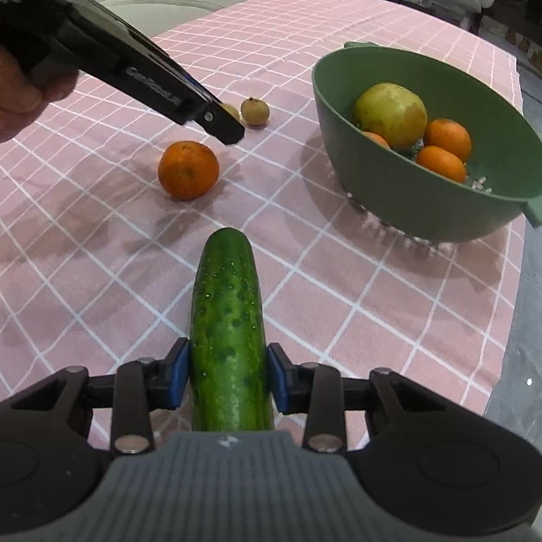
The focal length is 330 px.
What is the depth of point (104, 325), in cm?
20.7
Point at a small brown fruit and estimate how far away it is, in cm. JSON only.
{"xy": [255, 110], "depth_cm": 28.2}
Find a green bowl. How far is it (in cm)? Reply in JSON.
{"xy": [426, 205], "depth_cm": 16.5}
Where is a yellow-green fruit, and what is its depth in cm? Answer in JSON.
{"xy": [387, 110], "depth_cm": 22.3}
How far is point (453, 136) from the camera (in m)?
0.217
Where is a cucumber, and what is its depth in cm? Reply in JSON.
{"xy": [228, 342], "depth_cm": 12.4}
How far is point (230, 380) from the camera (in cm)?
11.4
